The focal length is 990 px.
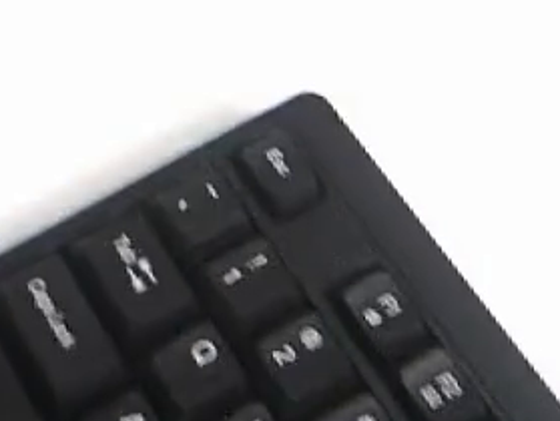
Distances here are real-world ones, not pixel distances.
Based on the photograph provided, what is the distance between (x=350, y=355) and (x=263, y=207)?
36 mm

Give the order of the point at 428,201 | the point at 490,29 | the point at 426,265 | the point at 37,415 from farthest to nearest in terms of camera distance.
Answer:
the point at 490,29, the point at 428,201, the point at 426,265, the point at 37,415

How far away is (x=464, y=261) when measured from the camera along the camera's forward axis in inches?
8.86

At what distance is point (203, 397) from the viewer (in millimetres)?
184

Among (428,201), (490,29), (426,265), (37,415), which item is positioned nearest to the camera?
(37,415)

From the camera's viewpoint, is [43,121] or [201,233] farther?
[43,121]

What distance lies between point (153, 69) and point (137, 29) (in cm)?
1.3

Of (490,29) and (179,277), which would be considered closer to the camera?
(179,277)

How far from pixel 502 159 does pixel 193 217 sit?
80 mm

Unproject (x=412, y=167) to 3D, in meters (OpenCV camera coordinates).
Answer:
(0.031, -0.010, 0.235)

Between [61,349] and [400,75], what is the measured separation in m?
0.110

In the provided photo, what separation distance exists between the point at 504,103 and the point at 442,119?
1.6 centimetres

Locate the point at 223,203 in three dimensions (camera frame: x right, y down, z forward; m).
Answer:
(-0.012, -0.001, 0.204)

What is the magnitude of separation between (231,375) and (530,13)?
0.130 meters

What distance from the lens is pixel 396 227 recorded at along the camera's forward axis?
205 millimetres

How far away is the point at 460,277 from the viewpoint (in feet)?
0.661

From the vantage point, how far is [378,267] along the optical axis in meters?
0.201

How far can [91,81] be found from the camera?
23.8 cm

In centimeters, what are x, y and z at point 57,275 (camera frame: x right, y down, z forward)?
(-4.4, 1.3, 19.4)

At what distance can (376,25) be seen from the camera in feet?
0.830

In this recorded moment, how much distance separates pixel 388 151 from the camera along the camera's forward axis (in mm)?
236

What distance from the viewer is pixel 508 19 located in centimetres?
25.7

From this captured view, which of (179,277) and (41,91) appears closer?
(179,277)
